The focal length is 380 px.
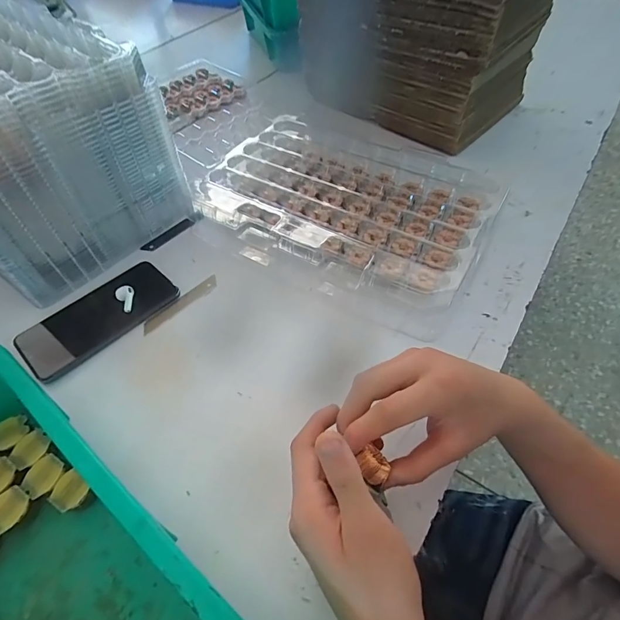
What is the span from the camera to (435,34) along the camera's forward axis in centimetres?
47.8

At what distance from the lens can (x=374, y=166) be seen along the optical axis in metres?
0.510

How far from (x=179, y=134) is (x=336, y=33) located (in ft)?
0.999

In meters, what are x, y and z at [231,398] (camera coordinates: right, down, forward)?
(-0.075, 0.084, 0.362)

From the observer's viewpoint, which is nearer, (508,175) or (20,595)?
(20,595)

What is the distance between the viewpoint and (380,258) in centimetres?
41.7

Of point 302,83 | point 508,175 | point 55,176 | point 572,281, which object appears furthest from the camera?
point 572,281

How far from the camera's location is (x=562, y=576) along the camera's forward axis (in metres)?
0.352

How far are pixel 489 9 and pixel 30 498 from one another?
0.646 meters

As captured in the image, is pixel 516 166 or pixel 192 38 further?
pixel 192 38

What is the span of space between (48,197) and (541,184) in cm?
60.2

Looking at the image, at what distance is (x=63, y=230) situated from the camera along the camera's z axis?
403mm

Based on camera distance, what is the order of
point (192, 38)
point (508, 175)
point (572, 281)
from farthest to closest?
point (572, 281), point (192, 38), point (508, 175)

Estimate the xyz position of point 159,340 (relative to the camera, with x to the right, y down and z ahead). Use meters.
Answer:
(-0.157, 0.032, 0.398)

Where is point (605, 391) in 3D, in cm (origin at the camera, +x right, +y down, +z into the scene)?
(84.6, 23.4, 109.1)

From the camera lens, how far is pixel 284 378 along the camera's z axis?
1.249 ft

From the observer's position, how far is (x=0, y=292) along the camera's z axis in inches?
17.45

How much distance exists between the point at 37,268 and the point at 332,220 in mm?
331

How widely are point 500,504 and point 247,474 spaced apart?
0.322 m

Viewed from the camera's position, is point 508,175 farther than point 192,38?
No

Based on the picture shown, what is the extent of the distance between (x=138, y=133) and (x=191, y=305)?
0.197m

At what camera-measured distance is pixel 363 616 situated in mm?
202

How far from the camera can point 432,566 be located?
416 millimetres
